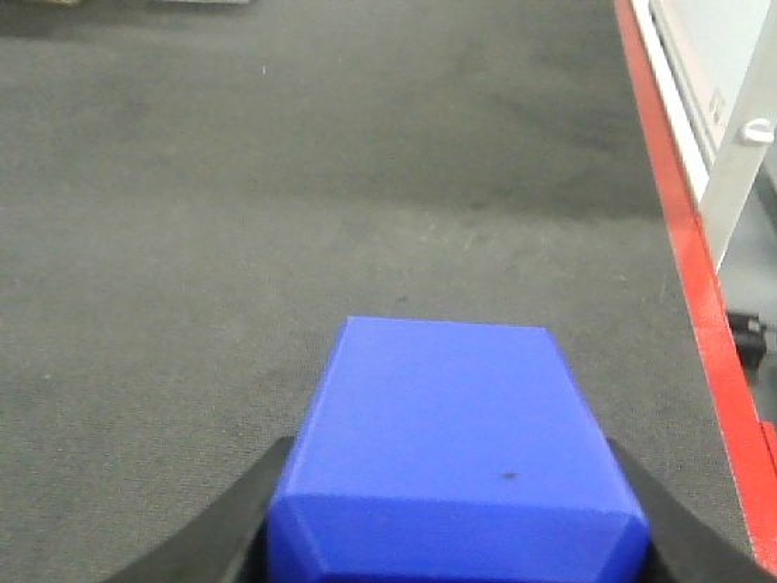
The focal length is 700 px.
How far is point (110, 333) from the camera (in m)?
0.51
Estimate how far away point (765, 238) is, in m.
1.92
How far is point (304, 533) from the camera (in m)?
0.08
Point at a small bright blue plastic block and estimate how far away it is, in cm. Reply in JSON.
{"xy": [458, 527], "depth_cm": 8.5}
